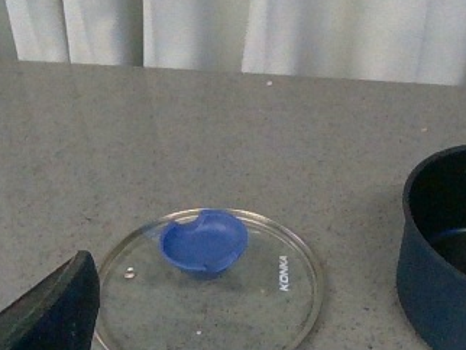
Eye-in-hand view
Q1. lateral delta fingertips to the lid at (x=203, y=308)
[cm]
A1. 5.6 cm left.

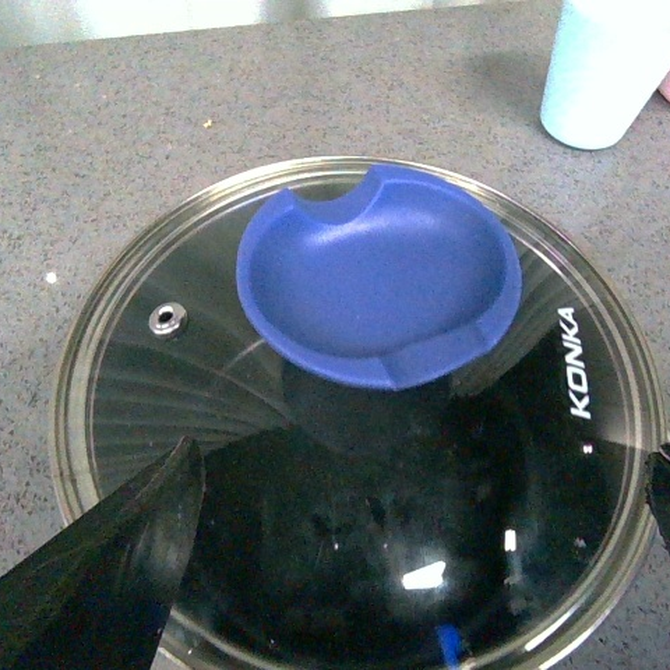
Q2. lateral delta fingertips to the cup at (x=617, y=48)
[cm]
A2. 12.5 cm right.

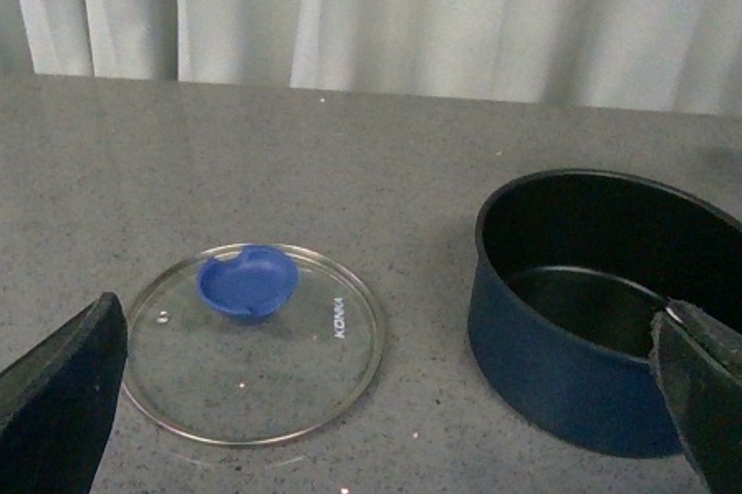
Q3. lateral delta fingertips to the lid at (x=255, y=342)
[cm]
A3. 5.1 cm left.

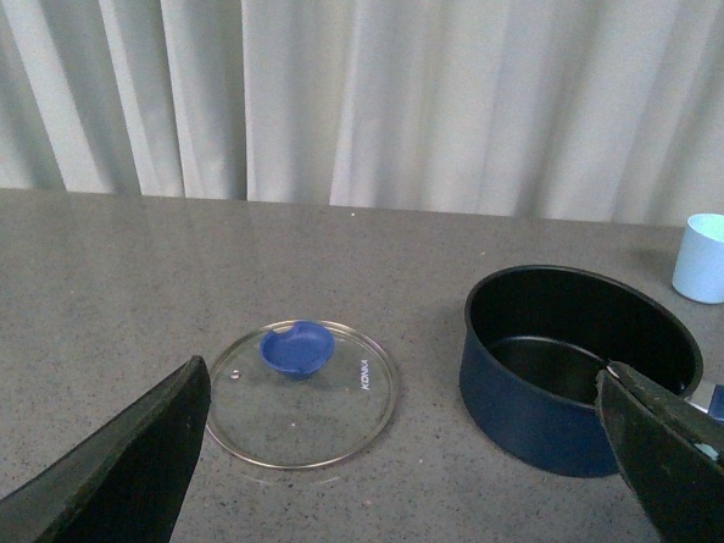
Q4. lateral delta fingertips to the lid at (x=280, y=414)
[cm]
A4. 6.9 cm left.

